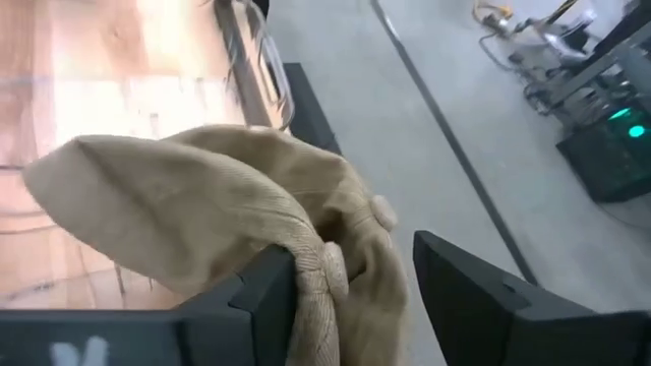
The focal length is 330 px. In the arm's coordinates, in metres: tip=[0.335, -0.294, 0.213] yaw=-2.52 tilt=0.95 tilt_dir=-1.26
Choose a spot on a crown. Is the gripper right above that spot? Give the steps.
Crown: at (324, 266)
Where the gripper would land: (358, 241)
Offset right in the image: about -0.016 m
Offset up in the image: about -0.013 m
Image right, in the arm's axes = (cos(yaw), sin(yaw)) = (cos(-2.52), sin(-2.52)) = (-0.813, -0.582)
Image up, in the arm's axes = (-sin(yaw), cos(yaw)) = (0.582, -0.813)
Move = offset right * image right + offset up * image up = -0.016 * (-0.813, -0.582) + (-0.013) * (0.582, -0.813) = (0.005, 0.020) m
New position = tip + move = (0.335, -0.294) + (0.005, 0.020) = (0.340, -0.274) m
Length of the move = sqrt(0.005^2 + 0.020^2) = 0.021 m
Lined up (within 0.02 m)? 0.021 >= 0.02, so no
